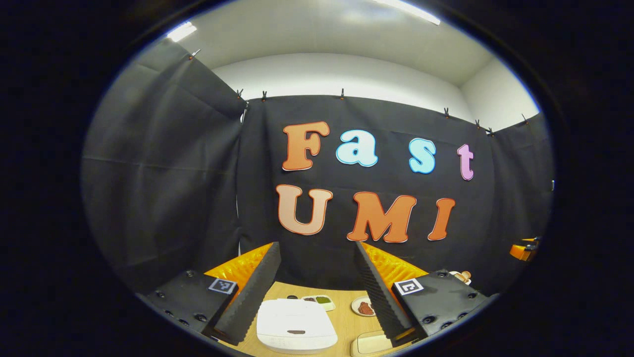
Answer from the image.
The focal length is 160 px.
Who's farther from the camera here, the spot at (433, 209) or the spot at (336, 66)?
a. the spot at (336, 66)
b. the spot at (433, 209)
a
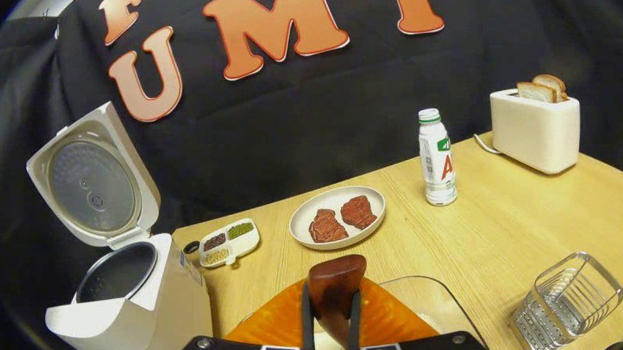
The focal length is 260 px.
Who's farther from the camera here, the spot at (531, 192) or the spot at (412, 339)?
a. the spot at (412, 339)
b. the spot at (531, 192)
b
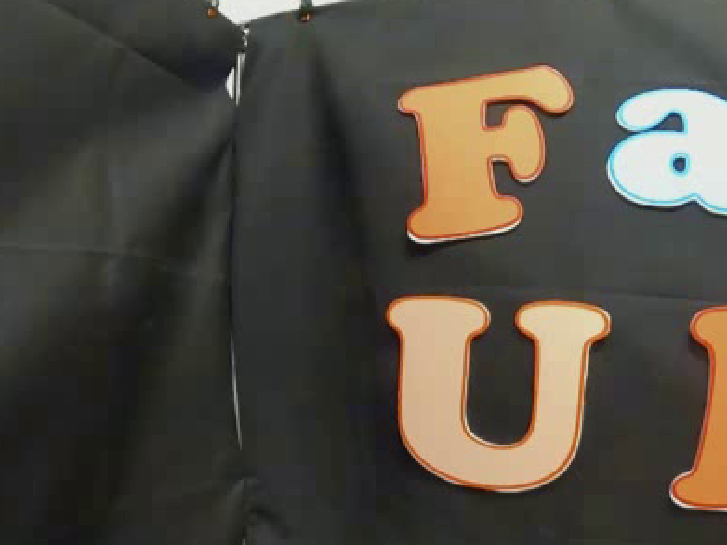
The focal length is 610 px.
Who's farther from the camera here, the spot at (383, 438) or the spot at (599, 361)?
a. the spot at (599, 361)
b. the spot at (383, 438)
b
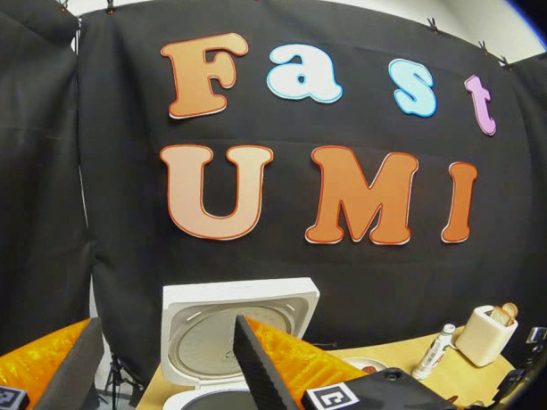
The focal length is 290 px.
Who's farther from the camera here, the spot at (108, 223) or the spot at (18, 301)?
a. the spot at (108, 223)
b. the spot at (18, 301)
a
